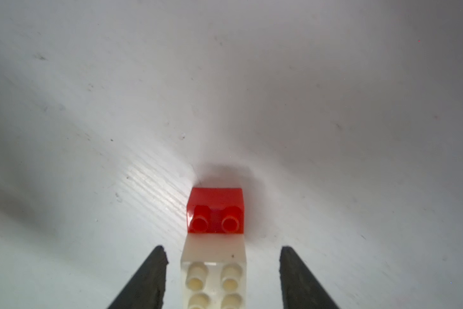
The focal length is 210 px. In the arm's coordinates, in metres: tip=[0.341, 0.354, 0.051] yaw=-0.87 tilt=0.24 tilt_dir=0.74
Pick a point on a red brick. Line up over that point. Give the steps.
Red brick: pixel (215, 209)
Where the gripper would land: (219, 250)
Offset right in the image ≈ -0.002 m
Offset up in the image ≈ 0.011 m
Image right, in the arm's axes = (cos(yaw), sin(yaw)) = (cos(-0.87), sin(-0.87)) = (0.645, -0.764)
Image up, in the arm's axes = (-sin(yaw), cos(yaw)) = (0.764, 0.645)
Move = offset right × image right + offset up × image up = -0.002 × (0.645, -0.764) + 0.011 × (0.764, 0.645) = (0.007, 0.009) m
Goal = tip + move = (0.341, 0.354) + (0.007, 0.009) = (0.348, 0.363) m
Length of the move = √(0.007² + 0.009²) = 0.011 m
Already lined up (within 0.02 m)? 0.011 < 0.02, so yes
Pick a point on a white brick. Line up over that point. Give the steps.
White brick: pixel (213, 284)
Where the gripper would land: (219, 250)
Offset right in the image ≈ -0.004 m
Offset up in the image ≈ -0.017 m
Image right, in the arm's axes = (cos(yaw), sin(yaw)) = (cos(-0.87), sin(-0.87)) = (0.645, -0.764)
Image up, in the arm's axes = (-sin(yaw), cos(yaw)) = (0.764, 0.645)
Move = offset right × image right + offset up × image up = -0.004 × (0.645, -0.764) + (-0.017) × (0.764, 0.645) = (-0.016, -0.008) m
Goal = tip + move = (0.341, 0.354) + (-0.016, -0.008) = (0.325, 0.346) m
Length of the move = √((-0.016)² + (-0.008)²) = 0.018 m
Already lined up (within 0.02 m)? 0.018 < 0.02, so yes
